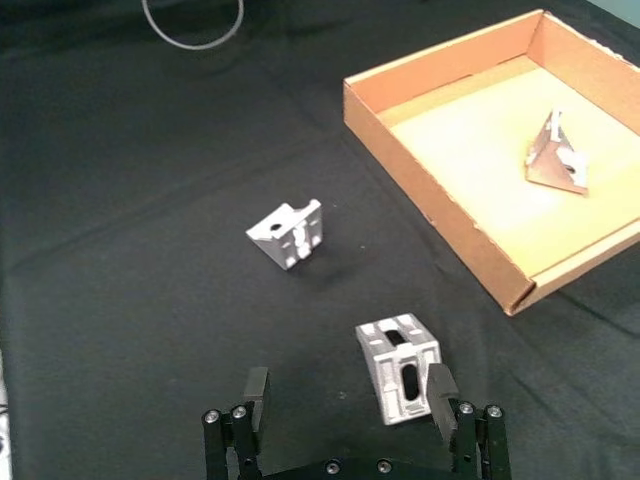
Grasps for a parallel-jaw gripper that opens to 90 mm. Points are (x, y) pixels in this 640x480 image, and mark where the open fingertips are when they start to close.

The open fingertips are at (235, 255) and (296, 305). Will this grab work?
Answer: No

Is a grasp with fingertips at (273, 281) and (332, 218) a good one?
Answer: Yes

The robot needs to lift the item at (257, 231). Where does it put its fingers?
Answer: [[253, 274], [332, 209]]

